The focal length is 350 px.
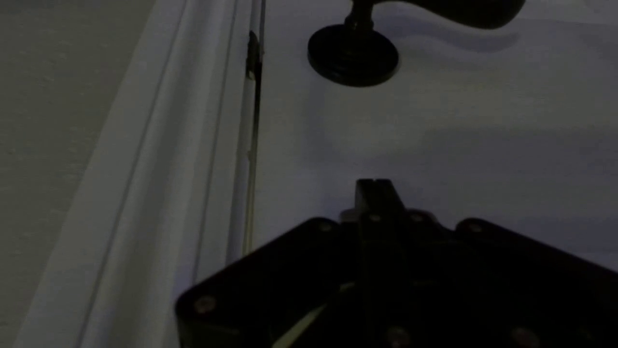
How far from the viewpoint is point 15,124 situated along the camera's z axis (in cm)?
19.6

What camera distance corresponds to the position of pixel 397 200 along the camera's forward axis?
0.144 meters

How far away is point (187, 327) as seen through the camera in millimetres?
78

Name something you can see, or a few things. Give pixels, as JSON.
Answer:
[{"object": "dark latch plate", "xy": [252, 55]}, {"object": "door", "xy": [458, 106]}]

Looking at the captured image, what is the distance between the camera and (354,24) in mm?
262

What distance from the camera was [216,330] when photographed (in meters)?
0.082

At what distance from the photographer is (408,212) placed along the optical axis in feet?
0.433

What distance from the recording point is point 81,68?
0.227 meters

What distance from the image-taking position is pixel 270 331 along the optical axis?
8.9 centimetres
